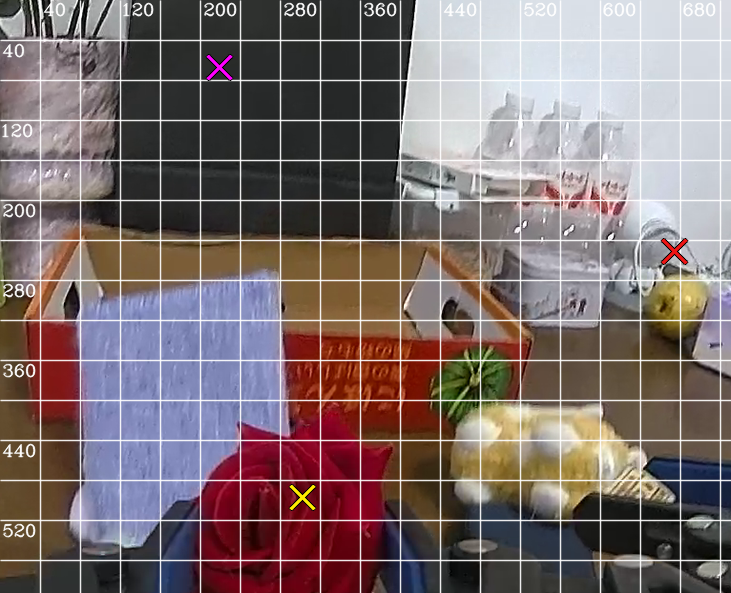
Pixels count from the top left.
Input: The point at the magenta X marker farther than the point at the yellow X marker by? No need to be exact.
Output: Just about 454 millimeters.
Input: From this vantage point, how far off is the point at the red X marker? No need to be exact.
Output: Around 812 millimeters.
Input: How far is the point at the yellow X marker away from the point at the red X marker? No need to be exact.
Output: Straight line: 787 millimeters.
